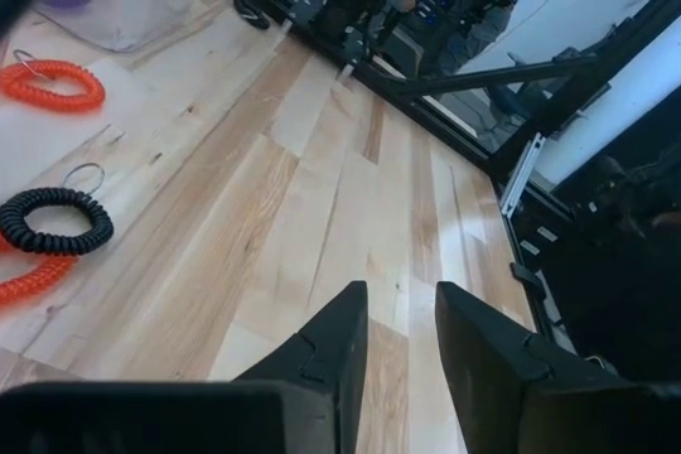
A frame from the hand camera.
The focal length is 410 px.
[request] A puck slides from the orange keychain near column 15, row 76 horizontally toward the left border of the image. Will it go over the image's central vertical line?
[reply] no
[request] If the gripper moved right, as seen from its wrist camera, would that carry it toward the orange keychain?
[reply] no
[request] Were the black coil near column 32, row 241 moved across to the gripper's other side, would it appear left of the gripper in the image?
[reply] no
